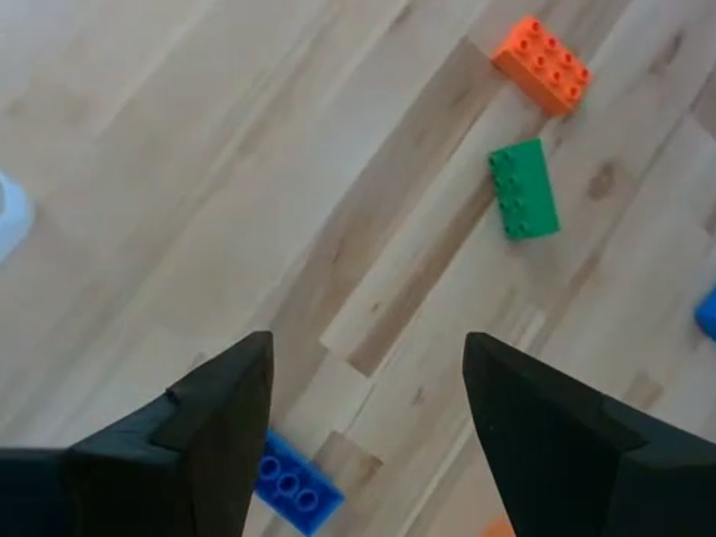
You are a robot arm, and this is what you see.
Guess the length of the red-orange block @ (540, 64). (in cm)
6.6 centimetres
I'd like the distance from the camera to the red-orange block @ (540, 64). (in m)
0.322 metres
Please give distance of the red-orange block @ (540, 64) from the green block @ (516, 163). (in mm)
72 millimetres
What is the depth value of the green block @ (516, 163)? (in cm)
31.2 centimetres
